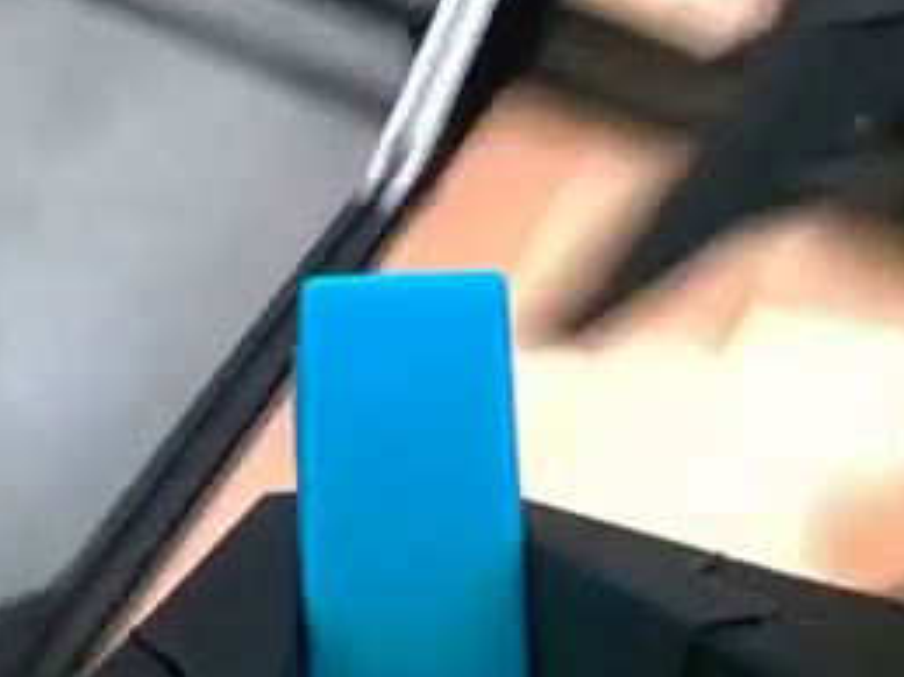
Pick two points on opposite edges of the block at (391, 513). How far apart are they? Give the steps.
Real span ~ 1.7 cm
Edges: (298, 518), (521, 508)
Span in the image = sqrt((521 - 298)**2 + (518 - 508)**2) = 223 px
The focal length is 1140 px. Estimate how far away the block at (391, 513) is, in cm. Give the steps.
Depth = focal length * real span / span in the image = 1140 * 1.7 / 223 = 8.7 cm
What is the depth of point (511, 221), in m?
0.51
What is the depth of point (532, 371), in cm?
45.1
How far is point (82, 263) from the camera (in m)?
1.59
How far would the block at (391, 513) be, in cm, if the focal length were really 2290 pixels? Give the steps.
Depth = focal length * real span / span in the image = 2290 * 1.7 / 223 = 17.5 cm
